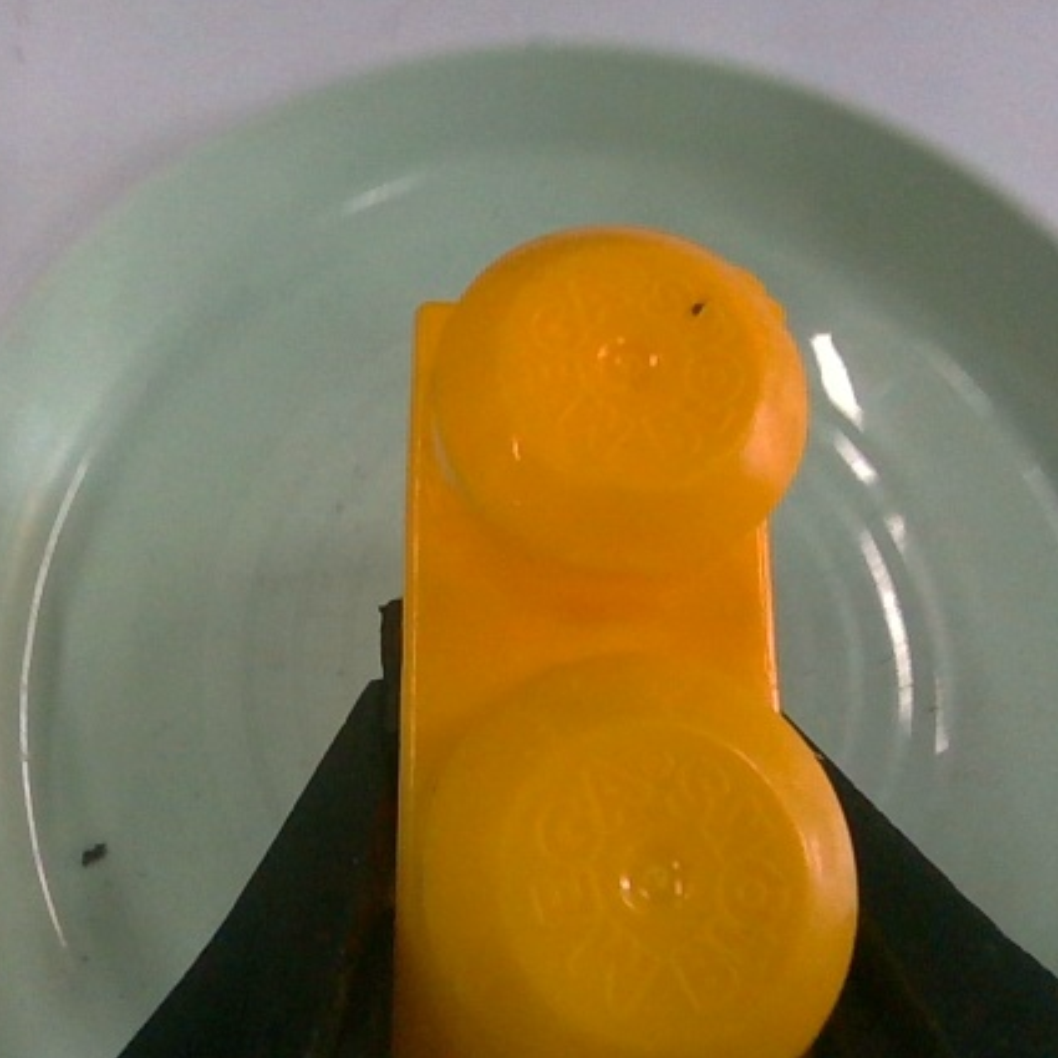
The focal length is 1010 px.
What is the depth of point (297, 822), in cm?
7.5
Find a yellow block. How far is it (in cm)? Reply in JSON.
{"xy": [626, 865], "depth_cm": 6.1}
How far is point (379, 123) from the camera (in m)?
0.156
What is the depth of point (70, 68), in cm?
17.3
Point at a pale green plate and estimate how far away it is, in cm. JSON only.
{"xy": [150, 558], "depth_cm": 14.3}
